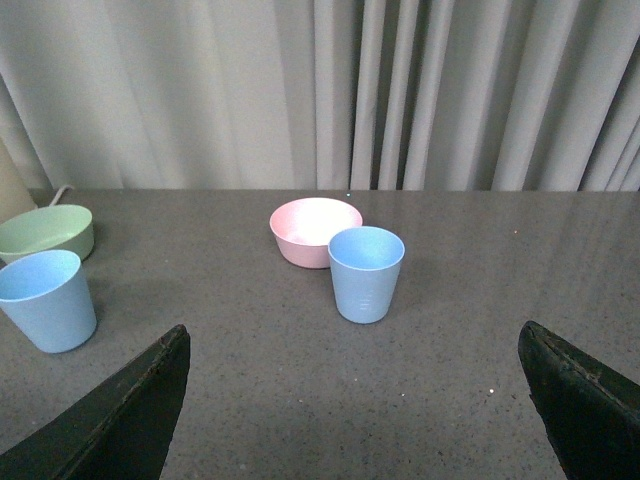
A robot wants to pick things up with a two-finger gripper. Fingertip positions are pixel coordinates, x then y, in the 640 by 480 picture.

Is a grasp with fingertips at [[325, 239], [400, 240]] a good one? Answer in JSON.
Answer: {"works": false, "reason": "misses"}

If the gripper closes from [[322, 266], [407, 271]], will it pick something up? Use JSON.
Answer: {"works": true}

